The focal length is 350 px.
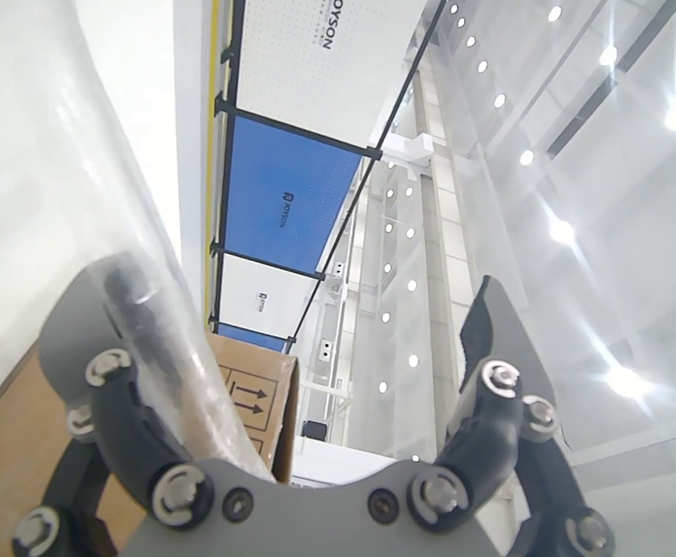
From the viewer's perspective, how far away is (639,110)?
451.9cm

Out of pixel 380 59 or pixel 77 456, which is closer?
pixel 77 456

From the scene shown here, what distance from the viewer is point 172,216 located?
36.0 cm

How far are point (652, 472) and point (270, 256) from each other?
15.138 ft

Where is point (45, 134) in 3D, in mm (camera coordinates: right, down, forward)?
(-150, -74, 157)

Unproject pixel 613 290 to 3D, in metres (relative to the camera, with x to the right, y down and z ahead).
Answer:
(3.509, 0.159, 4.534)

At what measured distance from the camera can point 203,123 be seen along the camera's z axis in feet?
6.628

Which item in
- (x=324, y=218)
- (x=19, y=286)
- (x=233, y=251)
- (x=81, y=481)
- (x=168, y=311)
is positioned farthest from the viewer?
(x=233, y=251)

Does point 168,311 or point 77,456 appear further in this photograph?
point 168,311

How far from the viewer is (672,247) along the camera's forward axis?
158.02 inches

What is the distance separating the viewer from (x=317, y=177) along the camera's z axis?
248.7 centimetres

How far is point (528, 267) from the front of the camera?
5.737m

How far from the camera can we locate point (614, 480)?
4002 millimetres

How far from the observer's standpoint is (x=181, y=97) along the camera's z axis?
1641 mm

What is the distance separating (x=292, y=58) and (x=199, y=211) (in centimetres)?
123.5

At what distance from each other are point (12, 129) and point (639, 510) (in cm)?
553.5

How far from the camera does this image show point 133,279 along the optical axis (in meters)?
0.092

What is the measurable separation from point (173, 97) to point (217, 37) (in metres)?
2.026

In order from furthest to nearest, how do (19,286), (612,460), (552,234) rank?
1. (552,234)
2. (612,460)
3. (19,286)

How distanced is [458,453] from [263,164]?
2605 millimetres

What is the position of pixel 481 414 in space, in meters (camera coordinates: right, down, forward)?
(0.032, 0.030, 0.081)

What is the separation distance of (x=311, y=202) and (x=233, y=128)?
78.1cm

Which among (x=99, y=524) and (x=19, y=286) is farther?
(x=19, y=286)
